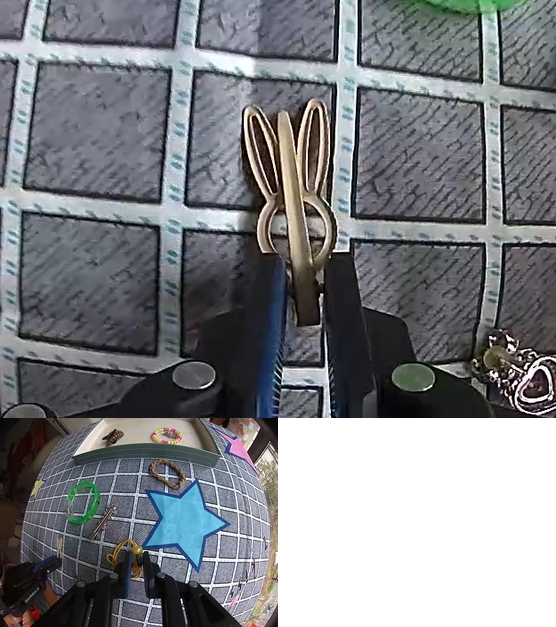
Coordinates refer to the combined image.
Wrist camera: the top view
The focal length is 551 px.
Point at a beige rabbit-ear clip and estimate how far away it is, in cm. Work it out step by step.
Position in the image: (291, 183)
Edges: (284, 111), (305, 325)
Span in pixels = √((305 − 284)² + (325 − 111)²) = 215 px
Actual span ≈ 5.3 cm
Distance = focal length × actual span / span in pixels = 551 × 5.3 / 215 = 13.6 cm
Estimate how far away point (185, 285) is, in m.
0.130
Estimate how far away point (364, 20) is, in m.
0.148
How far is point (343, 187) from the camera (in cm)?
14.0
